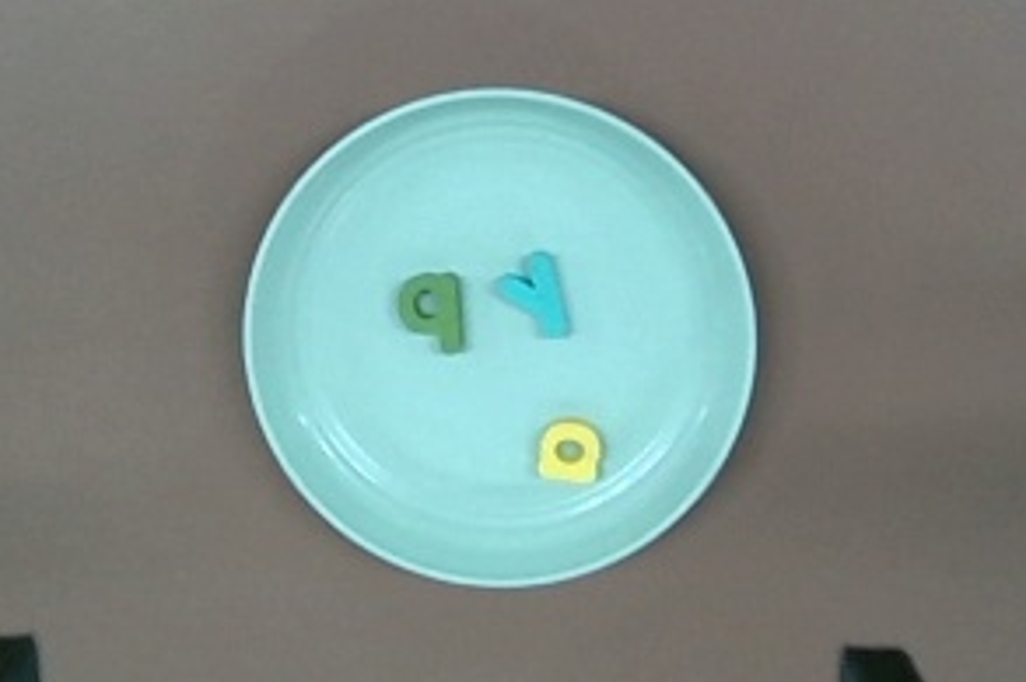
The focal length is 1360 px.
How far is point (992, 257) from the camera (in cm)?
53.9
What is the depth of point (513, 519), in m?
0.554
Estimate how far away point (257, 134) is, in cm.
54.3
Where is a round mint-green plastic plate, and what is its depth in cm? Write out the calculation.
Position in the image: (621, 334)
Opposite edges: (246, 339), (754, 339)
Span in the image = 754 - 246 = 508 px
True span ~ 19.9 cm
Distance from the camera = focal length * true span / span in the image = 1360 * 19.9 / 508 = 53.3 cm
